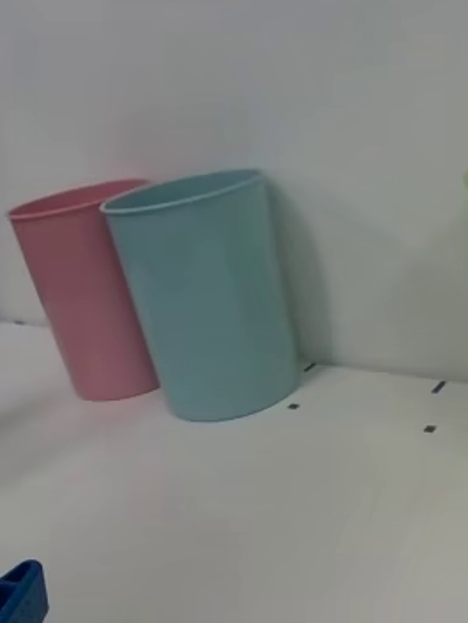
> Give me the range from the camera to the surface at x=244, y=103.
around 68.0 cm
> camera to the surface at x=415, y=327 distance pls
around 66.8 cm
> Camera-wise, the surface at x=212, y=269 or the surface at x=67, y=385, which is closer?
the surface at x=212, y=269
